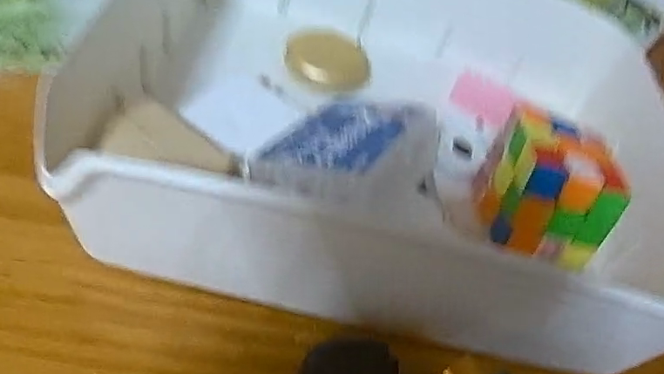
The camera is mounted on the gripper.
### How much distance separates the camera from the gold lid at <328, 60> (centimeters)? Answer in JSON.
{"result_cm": 31.2}

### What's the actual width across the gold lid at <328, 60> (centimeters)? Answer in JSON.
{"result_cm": 5.5}

